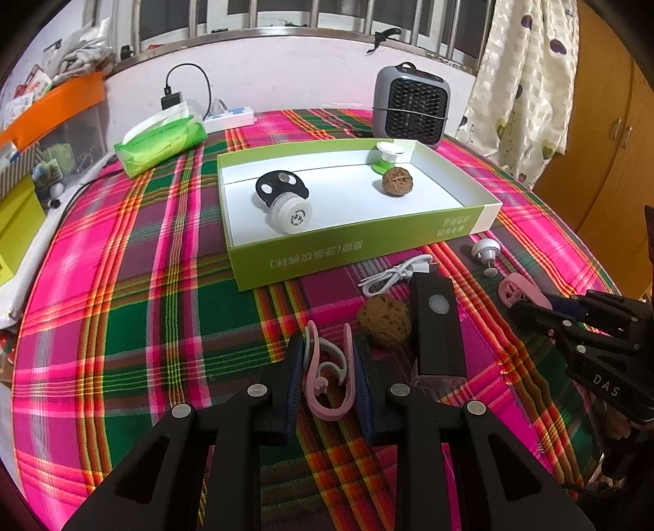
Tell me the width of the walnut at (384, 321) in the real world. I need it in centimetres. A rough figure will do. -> 3 cm
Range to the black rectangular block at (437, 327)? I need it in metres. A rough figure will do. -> 0.12 m
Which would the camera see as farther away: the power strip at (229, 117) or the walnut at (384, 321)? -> the power strip
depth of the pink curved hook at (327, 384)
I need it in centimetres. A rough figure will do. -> 11 cm
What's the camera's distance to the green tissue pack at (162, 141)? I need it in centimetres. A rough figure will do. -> 26 cm
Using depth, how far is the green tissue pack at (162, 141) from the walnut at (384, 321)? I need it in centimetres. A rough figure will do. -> 37 cm
